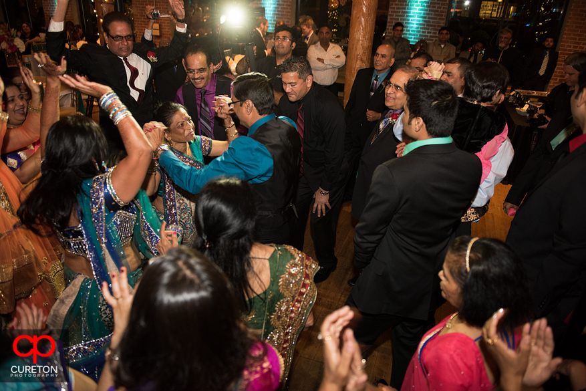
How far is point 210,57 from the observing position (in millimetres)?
3164

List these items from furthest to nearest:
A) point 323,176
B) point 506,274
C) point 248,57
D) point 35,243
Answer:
1. point 248,57
2. point 323,176
3. point 35,243
4. point 506,274

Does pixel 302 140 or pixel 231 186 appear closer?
pixel 231 186

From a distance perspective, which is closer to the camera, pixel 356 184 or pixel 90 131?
pixel 90 131

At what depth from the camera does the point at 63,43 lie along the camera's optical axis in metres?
2.51

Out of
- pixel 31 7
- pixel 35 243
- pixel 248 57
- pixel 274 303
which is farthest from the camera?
pixel 31 7

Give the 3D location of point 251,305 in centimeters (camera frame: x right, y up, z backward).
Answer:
(-15, -40, -128)

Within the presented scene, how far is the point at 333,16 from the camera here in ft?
32.0

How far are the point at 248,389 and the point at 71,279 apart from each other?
117cm

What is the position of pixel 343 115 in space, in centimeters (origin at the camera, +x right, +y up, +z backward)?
(37, 58, -258)

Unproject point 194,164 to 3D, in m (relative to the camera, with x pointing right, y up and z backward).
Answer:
(-0.56, 0.18, -2.03)

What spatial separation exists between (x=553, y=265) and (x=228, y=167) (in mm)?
1532

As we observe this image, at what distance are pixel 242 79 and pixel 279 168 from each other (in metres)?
0.55

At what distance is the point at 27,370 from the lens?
104cm

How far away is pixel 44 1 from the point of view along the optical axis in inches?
452

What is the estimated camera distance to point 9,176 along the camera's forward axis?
1891mm

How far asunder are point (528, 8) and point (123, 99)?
962cm

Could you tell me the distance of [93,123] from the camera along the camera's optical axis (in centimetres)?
146

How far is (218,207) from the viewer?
1140 millimetres

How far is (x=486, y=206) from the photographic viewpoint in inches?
90.3

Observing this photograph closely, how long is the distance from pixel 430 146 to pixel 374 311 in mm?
816

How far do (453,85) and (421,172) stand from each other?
150cm

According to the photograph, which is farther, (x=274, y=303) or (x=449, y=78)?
(x=449, y=78)
